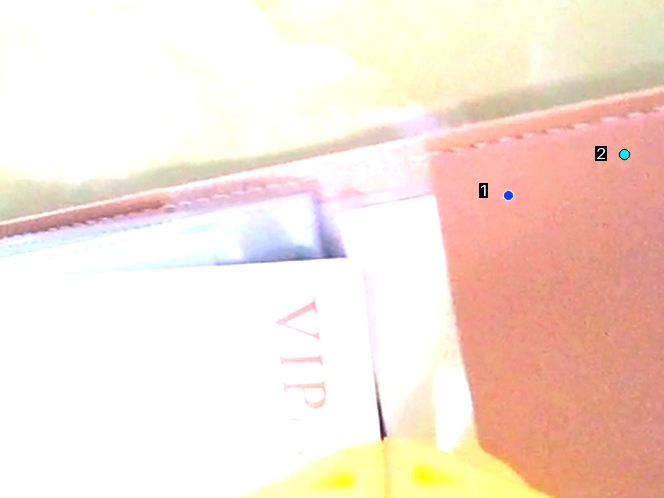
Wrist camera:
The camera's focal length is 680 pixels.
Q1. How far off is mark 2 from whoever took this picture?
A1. 0.083 metres

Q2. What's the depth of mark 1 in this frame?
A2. 0.090 metres

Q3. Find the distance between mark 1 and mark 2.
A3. 0.016 metres

